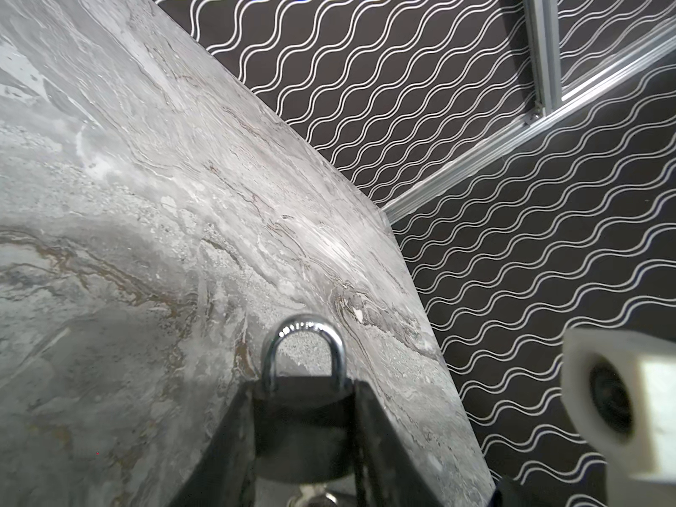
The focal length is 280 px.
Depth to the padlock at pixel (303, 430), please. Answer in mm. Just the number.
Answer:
82
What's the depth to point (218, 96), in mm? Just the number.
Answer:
319
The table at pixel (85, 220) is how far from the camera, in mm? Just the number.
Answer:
144
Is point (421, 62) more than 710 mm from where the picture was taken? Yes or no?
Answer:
No.
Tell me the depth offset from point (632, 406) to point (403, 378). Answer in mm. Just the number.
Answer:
308
